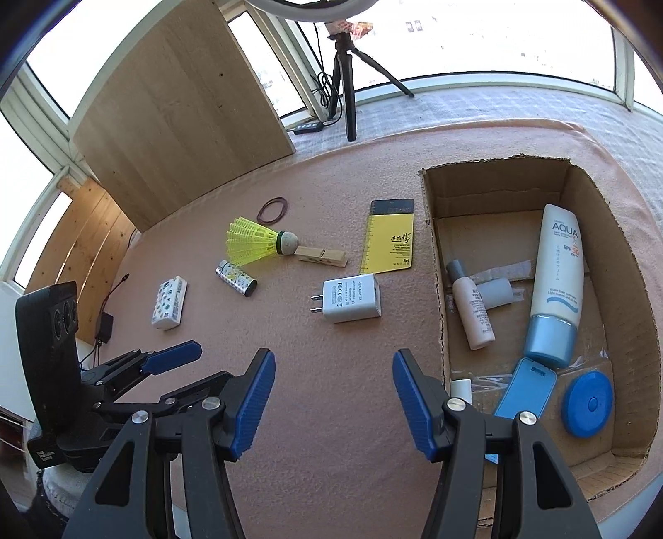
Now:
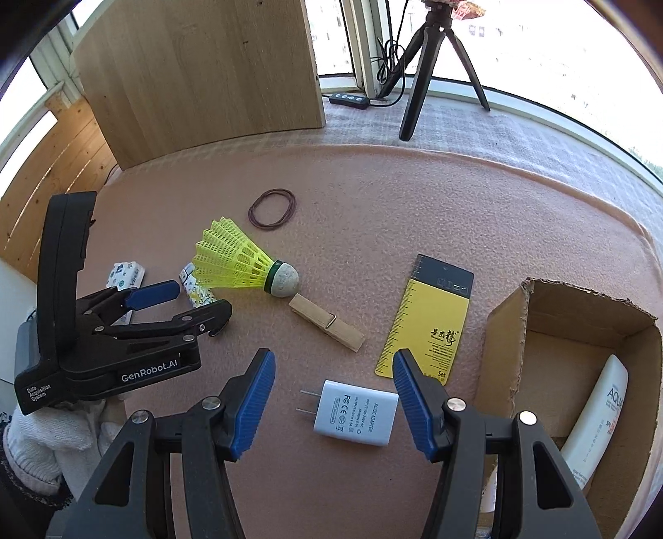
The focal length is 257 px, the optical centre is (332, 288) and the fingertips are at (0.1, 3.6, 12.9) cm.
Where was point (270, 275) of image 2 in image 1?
[278, 239]
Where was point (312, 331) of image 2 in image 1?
[314, 266]
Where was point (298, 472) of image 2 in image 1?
[323, 364]
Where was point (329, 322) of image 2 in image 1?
[321, 252]
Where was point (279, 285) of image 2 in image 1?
[285, 243]
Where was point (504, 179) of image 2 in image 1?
[427, 137]
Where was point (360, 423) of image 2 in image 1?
[352, 296]
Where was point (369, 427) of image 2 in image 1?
[359, 297]
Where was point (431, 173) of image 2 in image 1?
[372, 154]
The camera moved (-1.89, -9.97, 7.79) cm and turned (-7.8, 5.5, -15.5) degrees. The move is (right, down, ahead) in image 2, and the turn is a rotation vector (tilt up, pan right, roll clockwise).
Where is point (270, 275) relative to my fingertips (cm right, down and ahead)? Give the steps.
Match in image 1: (278, 239)
Lens distortion: small
Without the rotation = (278, 239) rotated by (7.8, -5.5, 15.5) degrees = (270, 183)
Shift in y = 183 - 275 = -92 px
Pixels from centre = 183 - 288 = -105 px
Depth = (focal length × move down - pixels from centre × move ahead) / shift = (257 × (-9.97) - (-105) × 7.79) / (-92) = (-2562.29 - (-817.95)) / (-92) = -1744.34 / (-92) = 19.0 cm
Right of the camera = (x - centre x) × depth / focal length = (270 - 332) × 19.0 / 257 = -4.6 cm
Down from the camera = (y - centre y) × depth / focal length = (275 - 288) × 19.0 / 257 = -1.0 cm
Offset = (right, down, depth) - fingertips = (-4.6, -1.0, 19.0) - (0.1, 3.6, 12.9) = (-4.7, -4.6, 6.1) cm
Between the fingers? no
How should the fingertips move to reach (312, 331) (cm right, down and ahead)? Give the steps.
Match in image 1: (314, 266)
Lens distortion: small
Without the rotation = (314, 266) rotated by (7.8, -5.5, 15.5) degrees = (300, 223)
Shift in y = 223 - 331 = -108 px
Pixels from centre = 223 - 288 = -65 px
Depth = (focal length × move down - pixels from centre × move ahead) / shift = (257 × (-9.97) - (-65) × 7.79) / (-108) = (-2562.29 - (-506.35)) / (-108) = -2055.94 / (-108) = 19.0 cm
Right of the camera = (x - centre x) × depth / focal length = (312 - 332) × 19.0 / 257 = -1.5 cm
Down from the camera = (y - centre y) × depth / focal length = (331 - 288) × 19.0 / 257 = 3.2 cm
Offset = (right, down, depth) - fingertips = (-1.5, 3.2, 19.0) - (0.1, 3.6, 12.9) = (-1.6, -0.4, 6.1) cm
Between the fingers? no
